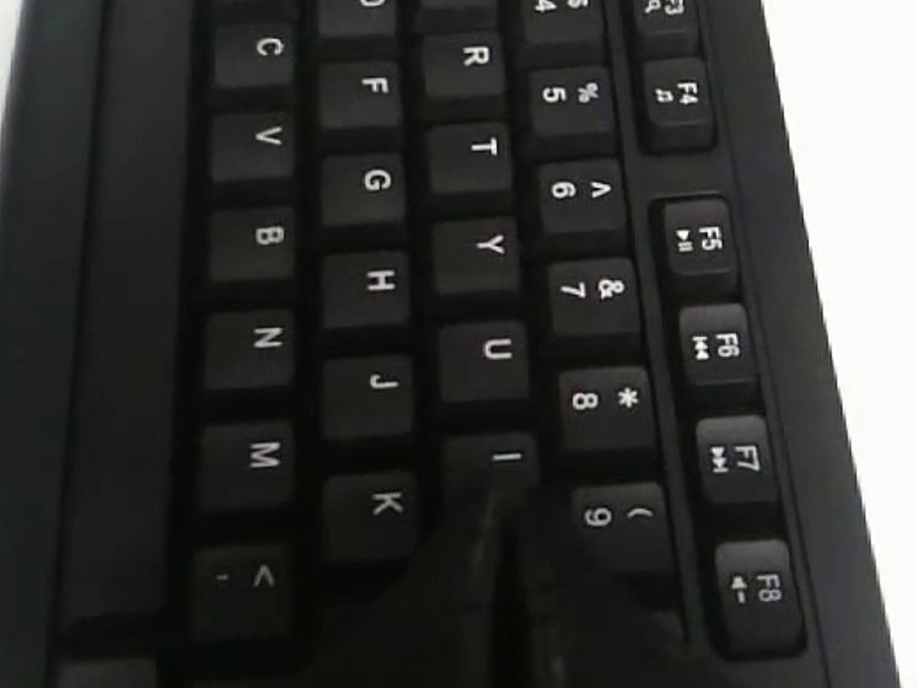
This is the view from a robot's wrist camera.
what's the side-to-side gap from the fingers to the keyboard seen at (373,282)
Roughly 2.2 centimeters left for the keyboard seen at (373,282).

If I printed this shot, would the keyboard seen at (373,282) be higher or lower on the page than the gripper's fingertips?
In the shot, the keyboard seen at (373,282) appears higher than the gripper's fingertips.

